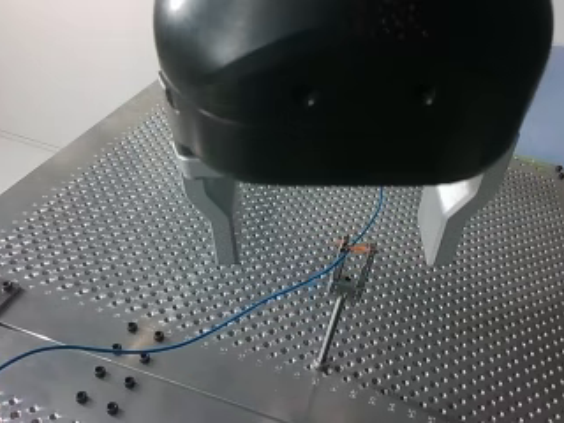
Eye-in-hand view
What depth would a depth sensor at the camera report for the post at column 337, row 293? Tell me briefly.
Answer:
49.0 centimeters, roughly.
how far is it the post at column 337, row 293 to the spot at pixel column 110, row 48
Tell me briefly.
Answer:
Roughly 144.9 centimeters.
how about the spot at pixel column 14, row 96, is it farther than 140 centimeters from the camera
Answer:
yes
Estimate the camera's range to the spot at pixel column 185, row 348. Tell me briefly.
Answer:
Roughly 54.9 centimeters from the viewpoint.
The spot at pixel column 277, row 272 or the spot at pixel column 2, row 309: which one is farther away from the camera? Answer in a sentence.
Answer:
The spot at pixel column 277, row 272 sits farther back.
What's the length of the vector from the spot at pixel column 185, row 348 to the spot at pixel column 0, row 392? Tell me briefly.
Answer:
Estimated: 16.8 centimeters.
